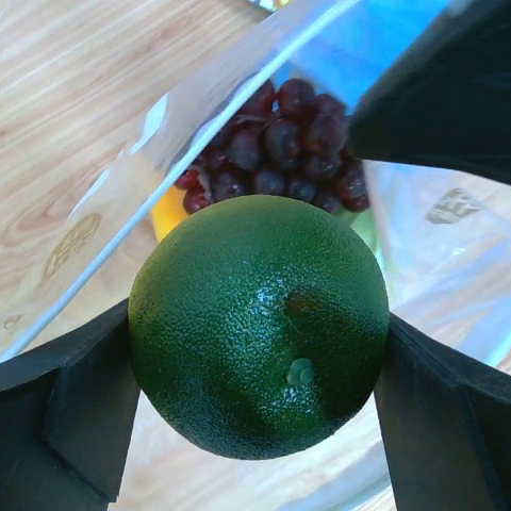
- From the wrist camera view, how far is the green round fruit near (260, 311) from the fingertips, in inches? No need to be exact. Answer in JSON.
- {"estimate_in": 2}
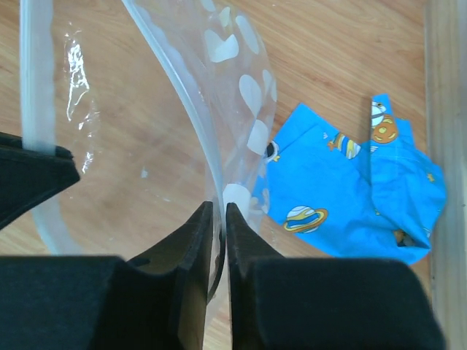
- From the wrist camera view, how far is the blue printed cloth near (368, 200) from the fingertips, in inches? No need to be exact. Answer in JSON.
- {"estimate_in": 10}
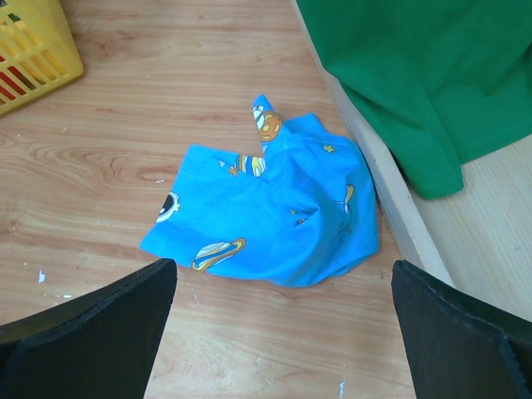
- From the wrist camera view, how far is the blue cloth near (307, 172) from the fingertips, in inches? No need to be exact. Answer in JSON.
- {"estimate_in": 8}
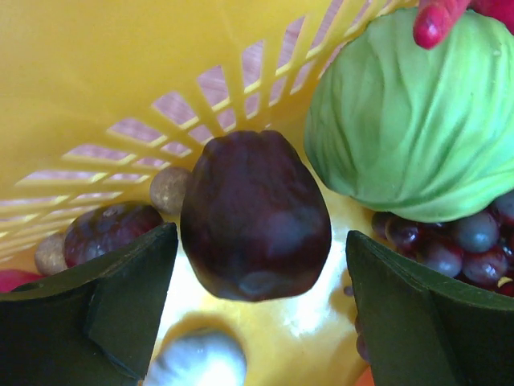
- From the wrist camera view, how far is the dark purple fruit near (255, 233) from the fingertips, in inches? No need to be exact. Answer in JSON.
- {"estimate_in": 1}
